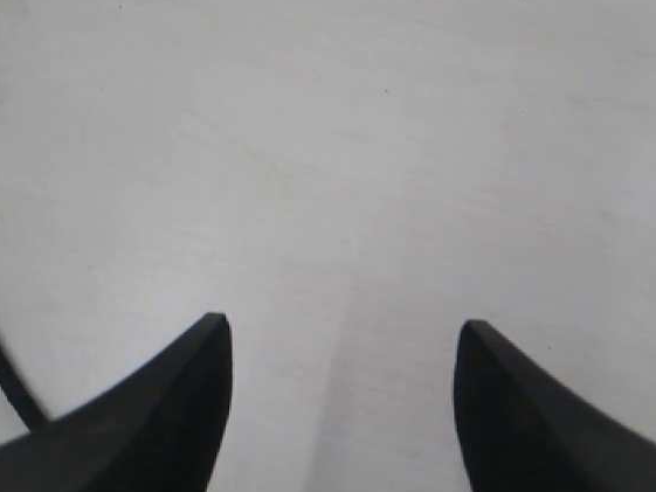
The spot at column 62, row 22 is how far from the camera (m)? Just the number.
0.276
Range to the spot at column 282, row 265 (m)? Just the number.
0.250
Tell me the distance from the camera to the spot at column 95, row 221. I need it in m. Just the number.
0.250
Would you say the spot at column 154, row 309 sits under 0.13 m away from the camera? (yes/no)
no
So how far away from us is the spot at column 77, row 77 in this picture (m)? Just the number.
0.268
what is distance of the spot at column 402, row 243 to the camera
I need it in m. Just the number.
0.257
